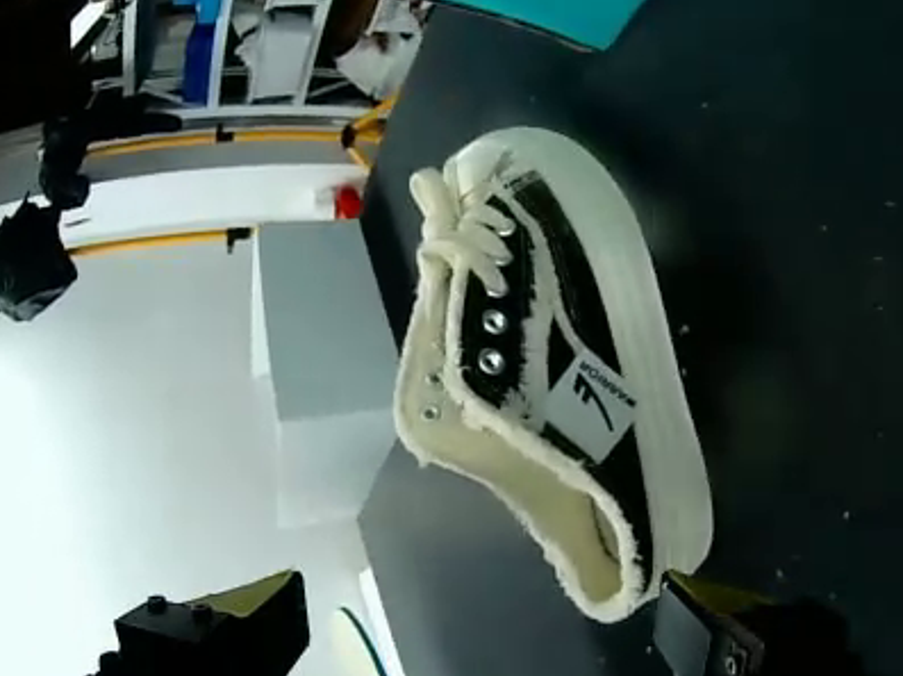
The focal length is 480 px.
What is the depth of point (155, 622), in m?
0.066
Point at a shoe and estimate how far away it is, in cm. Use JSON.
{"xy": [540, 385], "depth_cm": 18.3}
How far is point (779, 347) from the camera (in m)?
0.159
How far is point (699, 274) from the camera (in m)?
0.186
